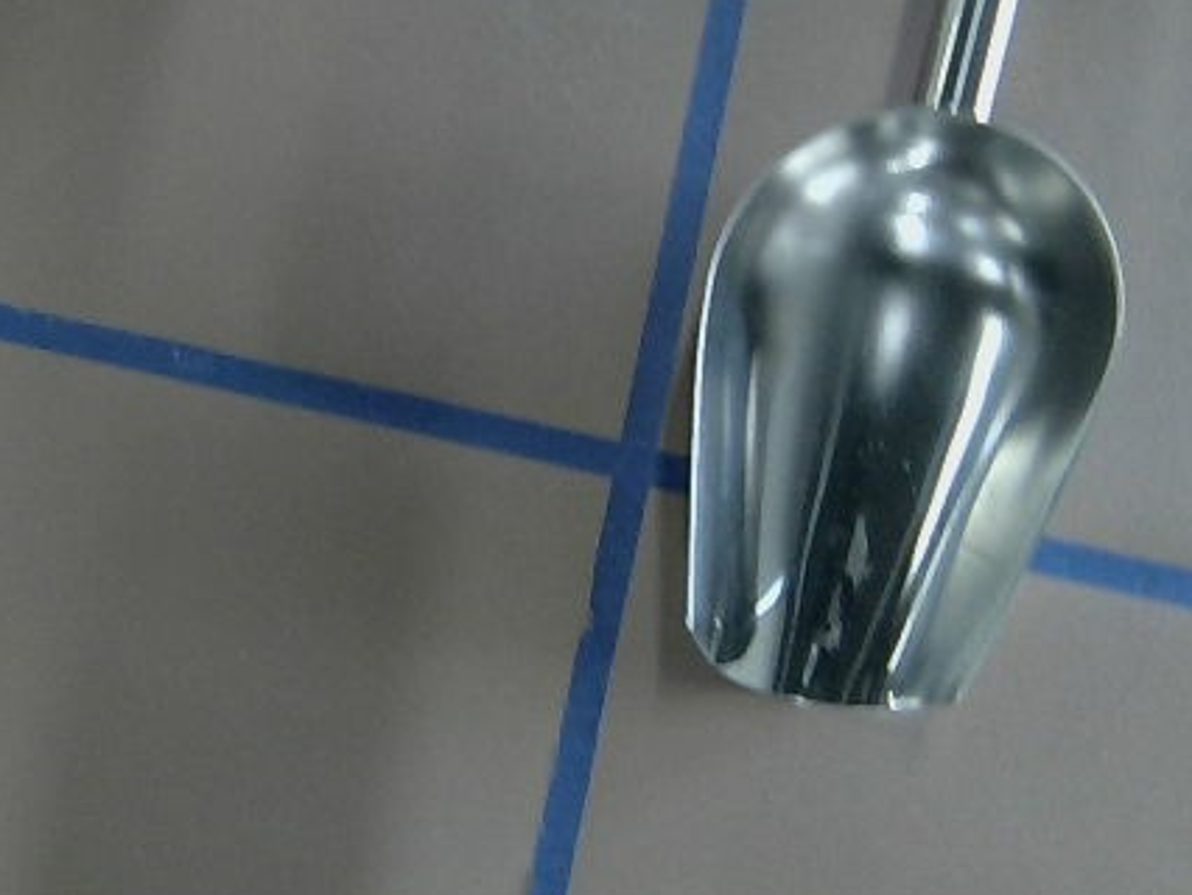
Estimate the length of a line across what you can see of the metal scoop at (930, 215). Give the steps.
Real span ≈ 8.3 cm
Edge pixels: (780, 162), (1120, 283)
Apparent span = √((1120 - 780)² + (283 - 162)²) = 361 px
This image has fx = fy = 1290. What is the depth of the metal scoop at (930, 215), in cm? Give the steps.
Distance = focal length × real span / apparent span = 1290 × 8.3 / 361 = 29.7 cm
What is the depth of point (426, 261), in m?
0.350
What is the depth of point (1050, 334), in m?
0.309
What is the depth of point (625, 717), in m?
0.335
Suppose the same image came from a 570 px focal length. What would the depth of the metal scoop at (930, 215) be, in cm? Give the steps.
Distance = focal length × real span / apparent span = 570 × 8.3 / 361 = 13.1 cm
